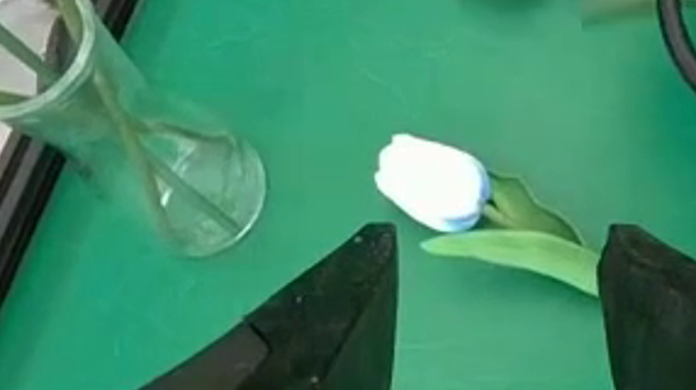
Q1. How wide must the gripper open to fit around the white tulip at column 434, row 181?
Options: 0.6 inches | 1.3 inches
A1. 1.3 inches

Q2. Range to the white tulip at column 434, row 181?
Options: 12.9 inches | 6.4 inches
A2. 12.9 inches

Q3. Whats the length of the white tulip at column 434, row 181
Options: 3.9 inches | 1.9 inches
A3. 1.9 inches

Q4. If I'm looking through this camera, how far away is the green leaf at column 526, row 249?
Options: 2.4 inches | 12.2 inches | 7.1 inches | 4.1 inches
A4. 12.2 inches

